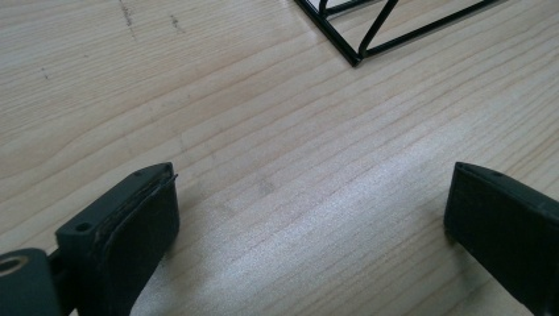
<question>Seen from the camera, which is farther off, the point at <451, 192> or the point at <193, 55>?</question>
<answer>The point at <193, 55>, by depth.</answer>
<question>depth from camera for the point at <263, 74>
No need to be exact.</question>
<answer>131 mm or so.</answer>
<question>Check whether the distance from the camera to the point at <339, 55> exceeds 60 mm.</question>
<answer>yes</answer>
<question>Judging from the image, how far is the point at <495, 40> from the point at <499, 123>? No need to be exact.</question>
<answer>Close to 50 mm.</answer>
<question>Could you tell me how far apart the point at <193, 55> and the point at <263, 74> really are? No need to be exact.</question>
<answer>Roughly 36 mm in a straight line.</answer>
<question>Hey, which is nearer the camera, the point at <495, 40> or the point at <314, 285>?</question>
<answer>the point at <314, 285></answer>
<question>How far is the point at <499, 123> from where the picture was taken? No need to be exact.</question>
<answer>117 mm.</answer>
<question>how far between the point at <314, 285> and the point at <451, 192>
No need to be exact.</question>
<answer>It's about 51 mm.</answer>
